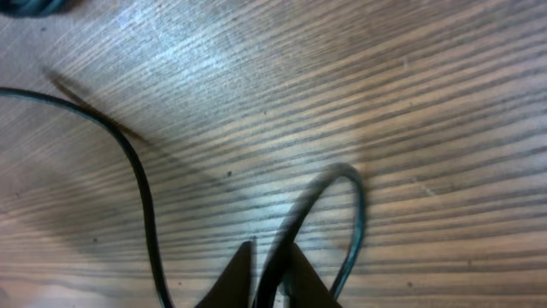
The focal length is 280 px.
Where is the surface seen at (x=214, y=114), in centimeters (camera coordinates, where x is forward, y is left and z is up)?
(14.9, 3.0, 2.1)

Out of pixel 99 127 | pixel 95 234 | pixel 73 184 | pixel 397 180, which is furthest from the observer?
pixel 95 234

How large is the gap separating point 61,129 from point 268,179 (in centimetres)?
15.7

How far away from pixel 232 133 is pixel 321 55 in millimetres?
63

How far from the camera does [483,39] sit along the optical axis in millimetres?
98

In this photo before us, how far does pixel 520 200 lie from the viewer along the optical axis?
0.120 meters

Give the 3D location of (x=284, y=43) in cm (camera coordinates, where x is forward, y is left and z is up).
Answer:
(12.0, -0.6, 4.8)

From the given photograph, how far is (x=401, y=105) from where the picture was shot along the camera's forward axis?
0.117 metres

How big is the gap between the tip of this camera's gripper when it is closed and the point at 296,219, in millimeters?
74

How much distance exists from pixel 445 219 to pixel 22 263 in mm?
469

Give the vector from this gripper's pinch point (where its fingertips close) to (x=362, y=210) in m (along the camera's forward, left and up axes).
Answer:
(0.054, -0.050, 0.004)

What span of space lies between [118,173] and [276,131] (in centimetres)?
13.0

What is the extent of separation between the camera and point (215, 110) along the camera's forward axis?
0.148m

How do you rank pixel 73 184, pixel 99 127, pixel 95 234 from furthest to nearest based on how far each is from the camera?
pixel 95 234 > pixel 73 184 > pixel 99 127

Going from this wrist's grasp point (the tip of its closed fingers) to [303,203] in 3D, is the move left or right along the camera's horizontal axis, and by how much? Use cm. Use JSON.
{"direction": "right", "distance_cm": 1.9}

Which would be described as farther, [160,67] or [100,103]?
[100,103]

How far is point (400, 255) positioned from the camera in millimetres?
155

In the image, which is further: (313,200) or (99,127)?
(99,127)

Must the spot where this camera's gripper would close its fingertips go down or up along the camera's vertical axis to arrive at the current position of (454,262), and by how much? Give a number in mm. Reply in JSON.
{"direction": "down", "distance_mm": 23}

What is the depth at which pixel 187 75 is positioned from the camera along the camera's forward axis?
143 millimetres

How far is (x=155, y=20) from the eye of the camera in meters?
0.134

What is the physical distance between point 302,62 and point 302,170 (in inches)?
2.21

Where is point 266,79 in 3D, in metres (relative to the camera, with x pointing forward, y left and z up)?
(0.131, 0.002, 0.035)

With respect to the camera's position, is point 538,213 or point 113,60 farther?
point 113,60

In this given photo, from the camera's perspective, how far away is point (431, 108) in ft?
0.374

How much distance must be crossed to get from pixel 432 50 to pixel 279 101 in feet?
0.216

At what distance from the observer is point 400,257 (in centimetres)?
15.5
